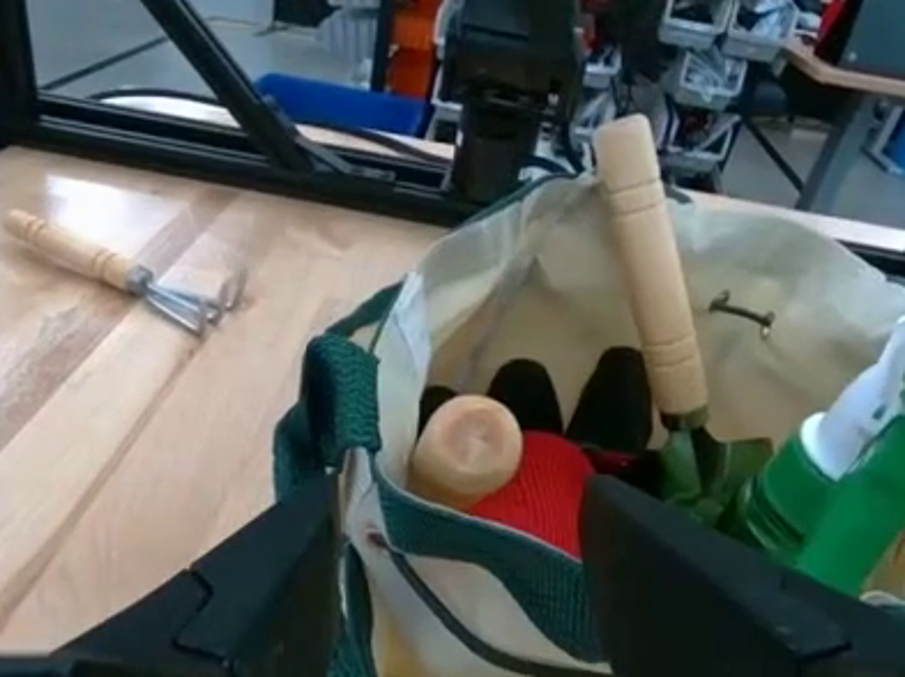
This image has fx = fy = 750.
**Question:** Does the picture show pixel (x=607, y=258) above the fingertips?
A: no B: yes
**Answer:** B

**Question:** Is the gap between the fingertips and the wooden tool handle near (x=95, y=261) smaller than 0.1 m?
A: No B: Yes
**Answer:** A

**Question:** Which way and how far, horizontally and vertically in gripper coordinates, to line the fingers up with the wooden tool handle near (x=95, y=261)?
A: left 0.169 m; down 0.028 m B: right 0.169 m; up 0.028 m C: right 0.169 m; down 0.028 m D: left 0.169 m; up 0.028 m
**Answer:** A

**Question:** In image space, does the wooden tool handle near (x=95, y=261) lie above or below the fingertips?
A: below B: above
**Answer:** B

